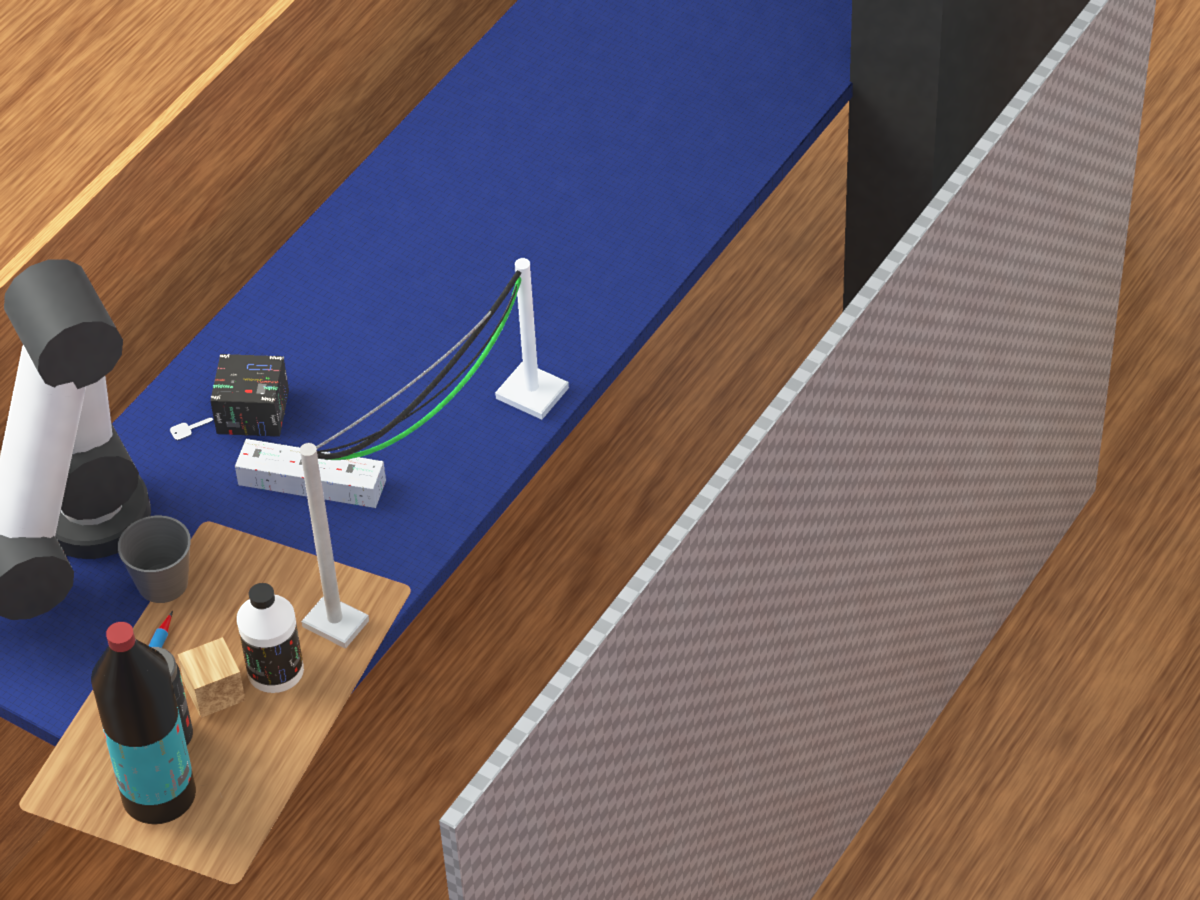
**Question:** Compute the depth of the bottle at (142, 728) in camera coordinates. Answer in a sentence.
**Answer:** The depth is 3.65 metres.

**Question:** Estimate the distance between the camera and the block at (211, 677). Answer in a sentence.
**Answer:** It's 3.86 metres away.

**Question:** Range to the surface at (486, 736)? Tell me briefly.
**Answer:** Maybe 4.95 metres.

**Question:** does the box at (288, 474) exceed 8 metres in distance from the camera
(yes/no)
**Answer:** No.

